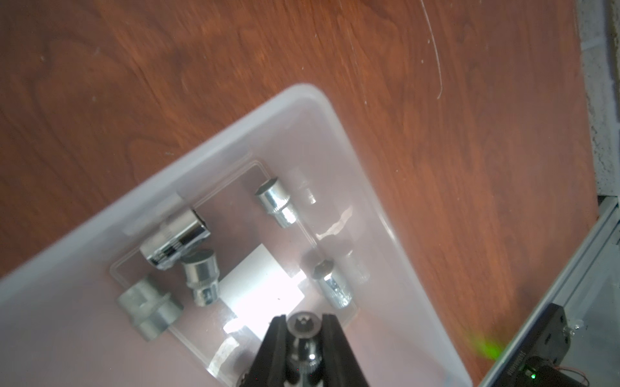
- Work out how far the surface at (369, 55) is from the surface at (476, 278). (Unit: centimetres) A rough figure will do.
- They're about 22 cm apart.
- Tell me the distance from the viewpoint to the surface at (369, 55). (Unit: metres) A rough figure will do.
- That's 0.15 m.
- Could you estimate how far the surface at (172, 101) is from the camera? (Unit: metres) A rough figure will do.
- It's 0.11 m away.
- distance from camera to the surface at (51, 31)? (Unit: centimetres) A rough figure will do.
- It's 9 cm away.
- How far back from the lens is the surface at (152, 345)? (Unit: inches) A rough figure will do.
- Estimated at 4 in.
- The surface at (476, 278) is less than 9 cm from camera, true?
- no
